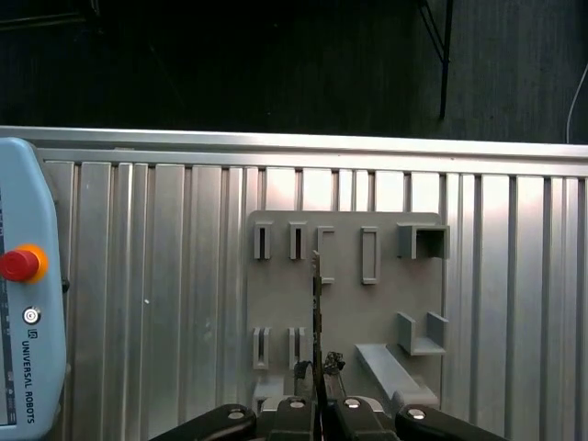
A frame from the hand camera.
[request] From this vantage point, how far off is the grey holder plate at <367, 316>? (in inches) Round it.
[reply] 15 inches
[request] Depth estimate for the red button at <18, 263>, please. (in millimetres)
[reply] 324 millimetres
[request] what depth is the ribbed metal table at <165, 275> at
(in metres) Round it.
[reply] 0.39 metres
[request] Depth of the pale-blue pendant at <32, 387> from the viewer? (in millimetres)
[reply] 344 millimetres
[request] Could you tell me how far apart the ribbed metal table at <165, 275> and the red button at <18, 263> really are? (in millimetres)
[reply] 129 millimetres
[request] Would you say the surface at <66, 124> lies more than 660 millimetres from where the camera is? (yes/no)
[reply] yes
